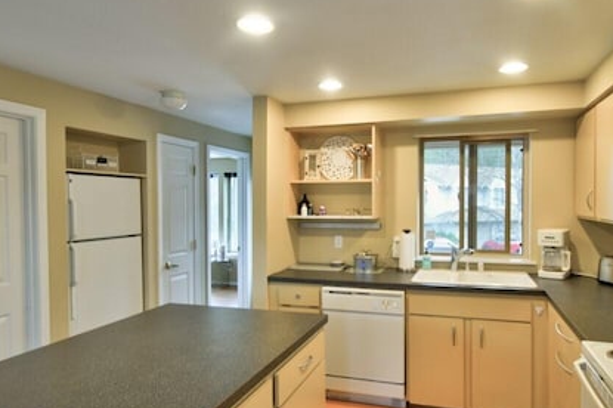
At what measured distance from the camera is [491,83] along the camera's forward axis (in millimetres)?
2746

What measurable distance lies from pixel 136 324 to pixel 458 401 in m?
2.13

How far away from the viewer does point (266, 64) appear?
2455mm

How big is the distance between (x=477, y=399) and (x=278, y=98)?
264 cm

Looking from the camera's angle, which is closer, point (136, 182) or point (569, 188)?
point (569, 188)

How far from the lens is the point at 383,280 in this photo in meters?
2.97

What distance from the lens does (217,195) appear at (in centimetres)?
664

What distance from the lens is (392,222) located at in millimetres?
3462

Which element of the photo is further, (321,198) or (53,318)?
(321,198)

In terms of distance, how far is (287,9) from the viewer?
174cm

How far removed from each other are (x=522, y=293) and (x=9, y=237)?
329cm

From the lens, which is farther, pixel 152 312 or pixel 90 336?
pixel 152 312

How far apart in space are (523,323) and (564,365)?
582 millimetres

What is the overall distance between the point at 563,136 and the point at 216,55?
8.54 ft

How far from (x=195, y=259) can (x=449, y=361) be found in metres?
2.76

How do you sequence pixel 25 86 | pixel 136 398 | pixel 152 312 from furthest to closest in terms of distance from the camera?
1. pixel 25 86
2. pixel 152 312
3. pixel 136 398

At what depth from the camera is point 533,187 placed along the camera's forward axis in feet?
10.0

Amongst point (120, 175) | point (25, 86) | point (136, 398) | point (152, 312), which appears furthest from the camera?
point (120, 175)

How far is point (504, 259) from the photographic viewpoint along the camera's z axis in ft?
10.3

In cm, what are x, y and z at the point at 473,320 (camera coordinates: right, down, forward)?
(114, 78, 266)

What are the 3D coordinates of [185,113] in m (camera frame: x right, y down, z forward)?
(-1.14, -0.88, 4.00)

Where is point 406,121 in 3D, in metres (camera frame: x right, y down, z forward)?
(0.81, -0.65, 3.16)

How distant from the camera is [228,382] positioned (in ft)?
4.30
